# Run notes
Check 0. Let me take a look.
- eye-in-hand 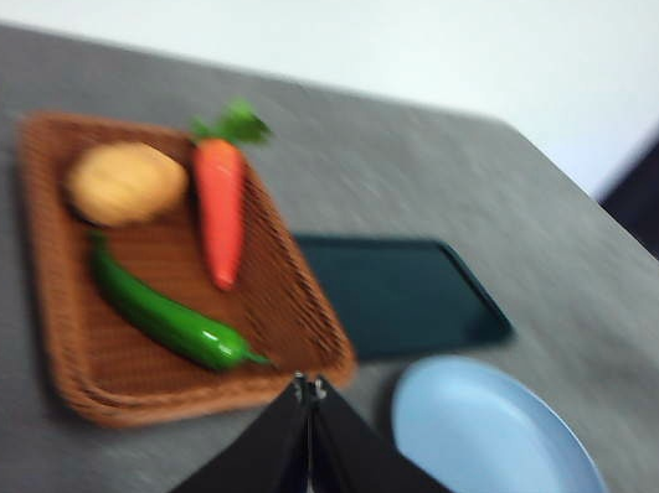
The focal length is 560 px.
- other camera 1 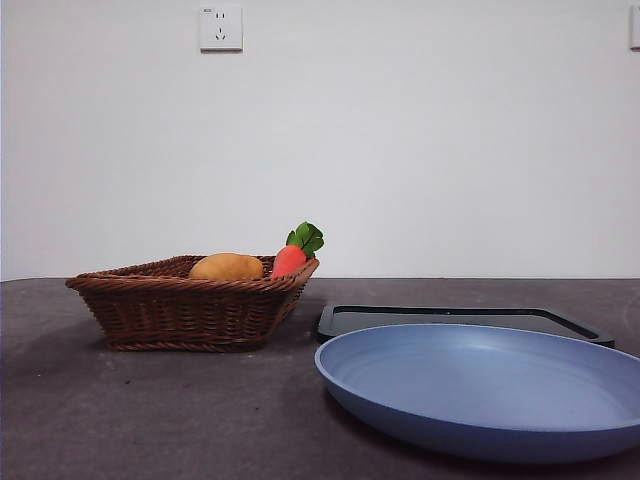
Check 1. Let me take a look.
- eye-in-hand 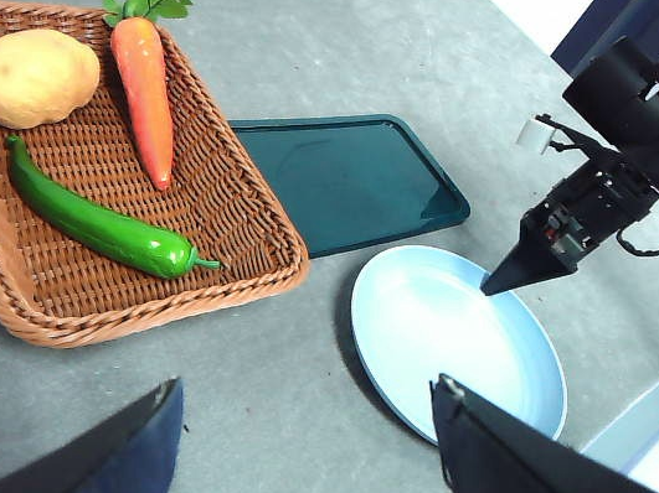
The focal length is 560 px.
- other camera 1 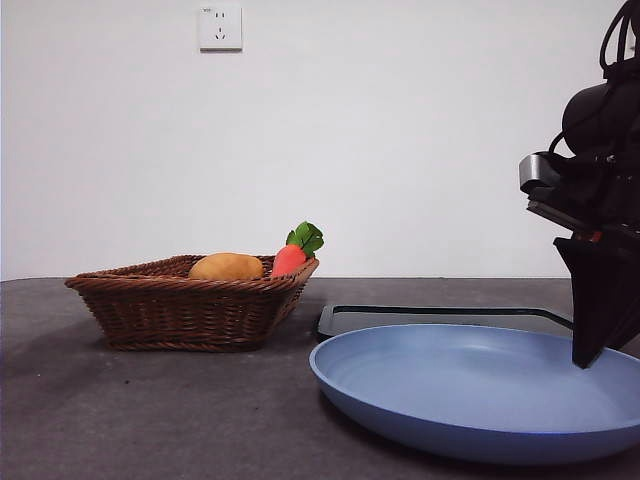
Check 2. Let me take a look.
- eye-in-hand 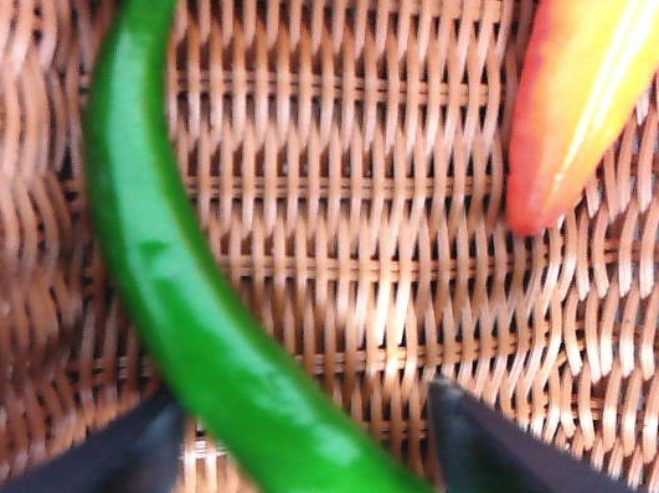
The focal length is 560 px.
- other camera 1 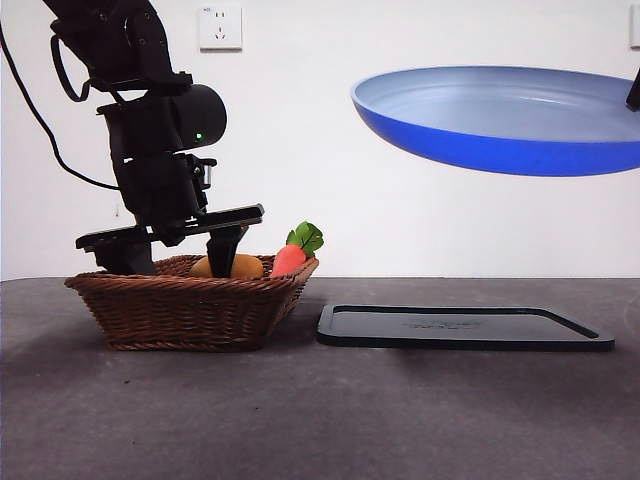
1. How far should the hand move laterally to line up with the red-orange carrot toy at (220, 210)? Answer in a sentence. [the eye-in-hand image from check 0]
Lining my fingers up with the red-orange carrot toy at (220, 210) takes a sideways move of 3.0 inches left.
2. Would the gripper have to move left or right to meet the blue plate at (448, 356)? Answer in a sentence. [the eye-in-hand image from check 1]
The blue plate at (448, 356) is positioned to the gripper's right.
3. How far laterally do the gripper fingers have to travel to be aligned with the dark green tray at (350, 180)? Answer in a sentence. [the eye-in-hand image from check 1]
Laterally, the dark green tray at (350, 180) lies away from the gripper tips by 1.6 inches right.
